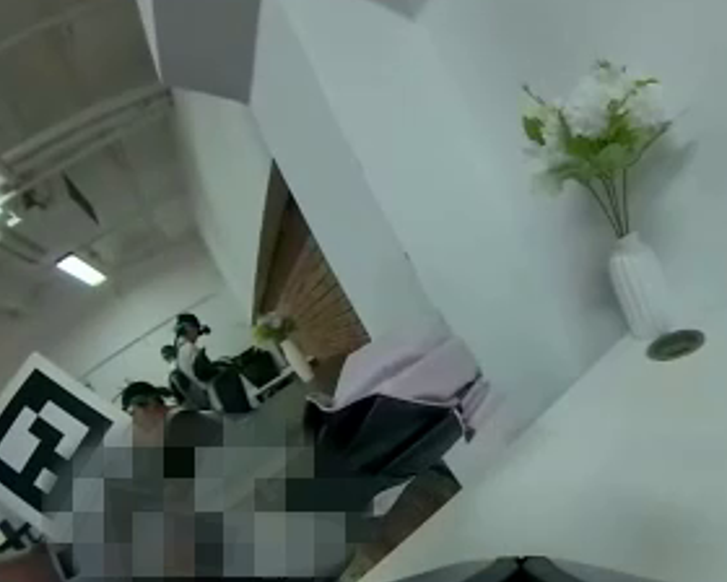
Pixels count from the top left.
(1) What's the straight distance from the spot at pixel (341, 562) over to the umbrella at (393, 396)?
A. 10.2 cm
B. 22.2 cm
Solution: A
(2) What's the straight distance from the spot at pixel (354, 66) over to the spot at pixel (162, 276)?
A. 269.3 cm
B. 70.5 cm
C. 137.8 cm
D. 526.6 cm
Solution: D
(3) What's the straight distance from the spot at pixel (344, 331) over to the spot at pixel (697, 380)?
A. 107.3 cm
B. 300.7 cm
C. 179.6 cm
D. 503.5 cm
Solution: C
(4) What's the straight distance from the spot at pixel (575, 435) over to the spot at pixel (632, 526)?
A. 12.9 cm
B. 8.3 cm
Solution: A
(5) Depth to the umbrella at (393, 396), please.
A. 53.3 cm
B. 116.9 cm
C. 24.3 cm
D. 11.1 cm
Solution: C
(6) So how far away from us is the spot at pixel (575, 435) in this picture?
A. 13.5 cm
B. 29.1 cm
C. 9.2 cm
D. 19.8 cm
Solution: B
